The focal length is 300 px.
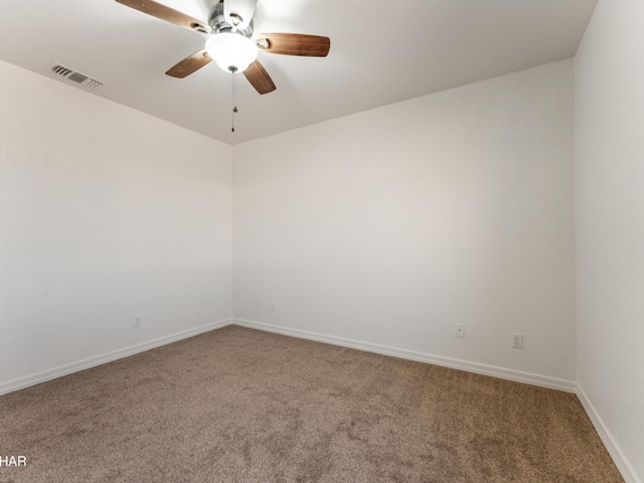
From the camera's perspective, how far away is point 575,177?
90.1 inches

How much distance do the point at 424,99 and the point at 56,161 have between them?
3.37 m

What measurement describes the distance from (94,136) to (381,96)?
2.76 meters

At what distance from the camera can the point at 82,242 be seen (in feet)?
8.63

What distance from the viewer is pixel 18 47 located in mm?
2015

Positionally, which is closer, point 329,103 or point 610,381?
point 610,381

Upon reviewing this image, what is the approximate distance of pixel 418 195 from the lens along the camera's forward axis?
2901 mm

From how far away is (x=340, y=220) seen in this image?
335 centimetres

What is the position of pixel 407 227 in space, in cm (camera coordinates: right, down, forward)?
(83, -14, 295)

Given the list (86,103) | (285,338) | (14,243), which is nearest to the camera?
(14,243)

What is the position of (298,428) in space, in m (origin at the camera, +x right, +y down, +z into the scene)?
(-0.14, 1.13, 1.80)

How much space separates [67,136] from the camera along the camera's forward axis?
253cm

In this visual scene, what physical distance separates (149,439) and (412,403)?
1.68 metres

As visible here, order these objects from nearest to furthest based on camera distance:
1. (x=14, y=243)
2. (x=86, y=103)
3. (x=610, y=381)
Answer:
(x=610, y=381) < (x=14, y=243) < (x=86, y=103)

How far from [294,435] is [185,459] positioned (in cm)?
58

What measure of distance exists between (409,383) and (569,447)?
3.19 feet

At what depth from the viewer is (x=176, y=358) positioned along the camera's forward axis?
285 centimetres

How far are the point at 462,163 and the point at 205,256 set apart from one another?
311cm

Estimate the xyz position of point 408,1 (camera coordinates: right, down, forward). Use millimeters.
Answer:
(500, -1396, 1750)

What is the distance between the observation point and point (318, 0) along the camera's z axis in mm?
1722

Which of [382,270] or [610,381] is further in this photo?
[382,270]

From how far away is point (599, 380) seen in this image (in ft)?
6.05

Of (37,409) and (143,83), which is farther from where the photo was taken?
(143,83)
